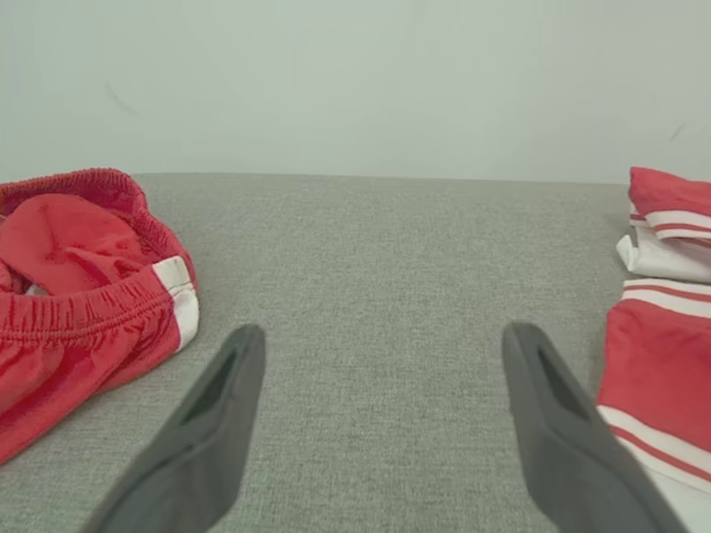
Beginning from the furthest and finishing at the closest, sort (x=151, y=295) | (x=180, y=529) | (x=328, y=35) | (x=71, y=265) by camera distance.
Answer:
1. (x=328, y=35)
2. (x=71, y=265)
3. (x=151, y=295)
4. (x=180, y=529)

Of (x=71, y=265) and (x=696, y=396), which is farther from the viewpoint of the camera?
(x=71, y=265)

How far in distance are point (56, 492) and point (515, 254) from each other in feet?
0.840

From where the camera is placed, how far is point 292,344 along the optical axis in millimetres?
273

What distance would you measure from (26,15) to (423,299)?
1.772 ft

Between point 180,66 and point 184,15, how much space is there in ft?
0.158

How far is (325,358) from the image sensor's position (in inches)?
10.41

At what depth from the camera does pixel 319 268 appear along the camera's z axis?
331 mm

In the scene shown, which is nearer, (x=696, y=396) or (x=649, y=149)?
(x=696, y=396)

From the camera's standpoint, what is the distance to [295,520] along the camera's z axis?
0.198 metres

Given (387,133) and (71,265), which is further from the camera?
(387,133)

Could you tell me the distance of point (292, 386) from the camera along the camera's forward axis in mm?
251

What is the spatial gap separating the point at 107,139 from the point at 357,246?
0.420 m

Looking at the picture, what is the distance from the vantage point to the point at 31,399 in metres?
0.231

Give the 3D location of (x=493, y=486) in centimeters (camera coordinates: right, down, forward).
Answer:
(5.0, 8.0, 20.5)

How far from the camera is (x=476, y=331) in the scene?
277mm

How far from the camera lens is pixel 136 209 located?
13.87 inches

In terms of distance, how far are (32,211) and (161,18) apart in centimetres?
33.9

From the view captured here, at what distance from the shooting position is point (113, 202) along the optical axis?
371 millimetres

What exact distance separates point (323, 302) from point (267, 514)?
0.123m

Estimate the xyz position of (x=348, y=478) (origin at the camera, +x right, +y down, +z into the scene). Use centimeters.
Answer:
(-0.3, 7.9, 21.0)

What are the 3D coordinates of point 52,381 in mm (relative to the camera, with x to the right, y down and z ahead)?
(-122, 47, 235)

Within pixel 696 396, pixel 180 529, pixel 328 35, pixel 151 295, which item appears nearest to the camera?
pixel 180 529
